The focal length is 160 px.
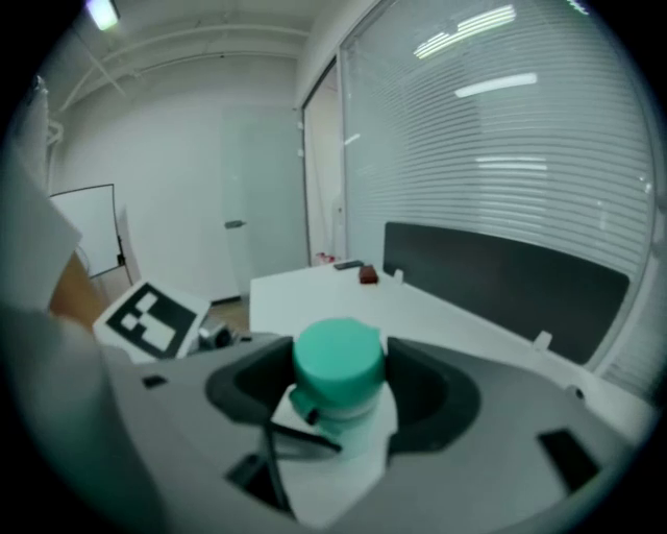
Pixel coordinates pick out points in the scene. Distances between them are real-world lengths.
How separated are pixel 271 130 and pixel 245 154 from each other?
1.328 ft

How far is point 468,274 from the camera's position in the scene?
39.2 centimetres

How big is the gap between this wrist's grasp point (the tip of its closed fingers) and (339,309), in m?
0.408

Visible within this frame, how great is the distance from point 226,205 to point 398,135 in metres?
1.693

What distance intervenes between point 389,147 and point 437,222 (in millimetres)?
406

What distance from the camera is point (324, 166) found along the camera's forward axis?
2071 mm

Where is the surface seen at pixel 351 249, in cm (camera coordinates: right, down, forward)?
(10.0, -8.7, 102.1)

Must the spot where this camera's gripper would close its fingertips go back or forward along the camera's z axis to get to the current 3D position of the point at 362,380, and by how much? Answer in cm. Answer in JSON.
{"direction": "back", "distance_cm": 3.7}

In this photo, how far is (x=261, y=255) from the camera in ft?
5.576

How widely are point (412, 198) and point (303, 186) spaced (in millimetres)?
1499

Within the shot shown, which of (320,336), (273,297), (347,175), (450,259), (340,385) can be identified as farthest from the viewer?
(347,175)

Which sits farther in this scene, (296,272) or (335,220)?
(335,220)

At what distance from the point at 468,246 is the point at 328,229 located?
2.108 metres

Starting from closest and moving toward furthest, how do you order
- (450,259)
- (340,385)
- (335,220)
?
(340,385), (450,259), (335,220)

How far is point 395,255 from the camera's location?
0.649m

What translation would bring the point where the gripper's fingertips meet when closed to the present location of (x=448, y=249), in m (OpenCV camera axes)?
(0.365, -0.095, 0.331)

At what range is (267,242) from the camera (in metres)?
1.697

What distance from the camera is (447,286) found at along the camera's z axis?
18.19 inches

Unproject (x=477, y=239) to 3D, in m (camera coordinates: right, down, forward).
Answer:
(0.398, -0.066, 0.350)

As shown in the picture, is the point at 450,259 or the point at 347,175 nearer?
the point at 450,259

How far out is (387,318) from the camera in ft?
1.458

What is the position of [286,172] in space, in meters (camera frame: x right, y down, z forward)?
(-0.570, -1.022, 1.583)

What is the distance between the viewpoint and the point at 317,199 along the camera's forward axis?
2.163m

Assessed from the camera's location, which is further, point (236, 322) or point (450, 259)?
point (236, 322)

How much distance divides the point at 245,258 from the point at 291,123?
165.8cm

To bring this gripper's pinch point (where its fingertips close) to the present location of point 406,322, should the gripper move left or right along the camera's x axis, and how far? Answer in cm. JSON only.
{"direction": "right", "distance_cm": 21.2}

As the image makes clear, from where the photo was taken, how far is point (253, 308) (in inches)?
20.22
